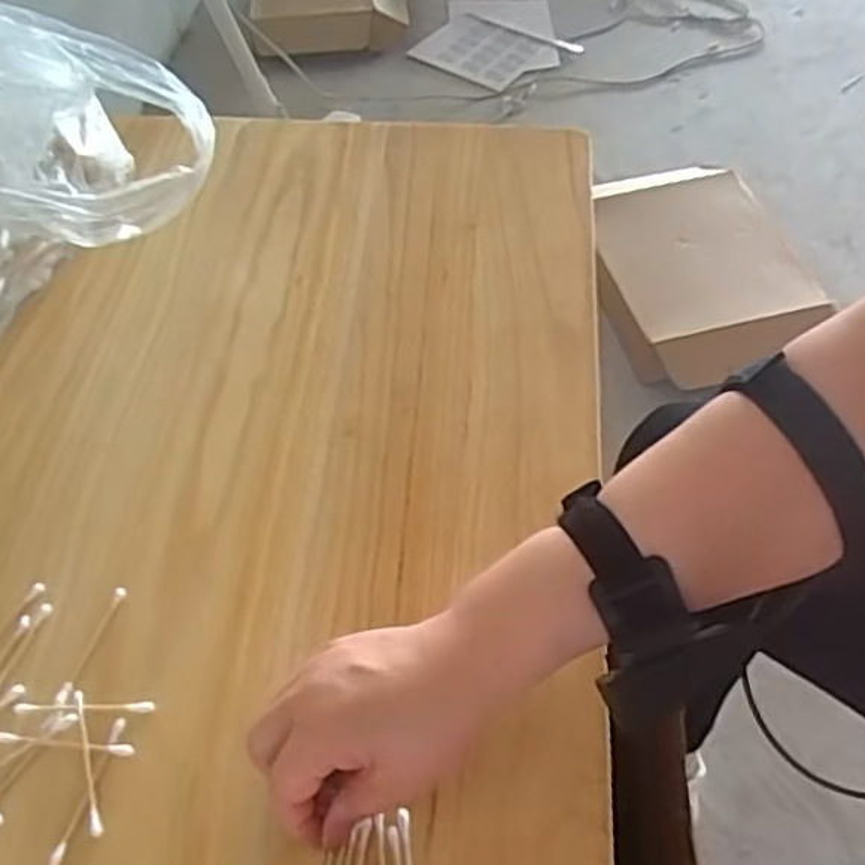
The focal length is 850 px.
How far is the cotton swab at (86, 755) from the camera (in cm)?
44.0
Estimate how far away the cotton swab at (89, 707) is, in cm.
45.7
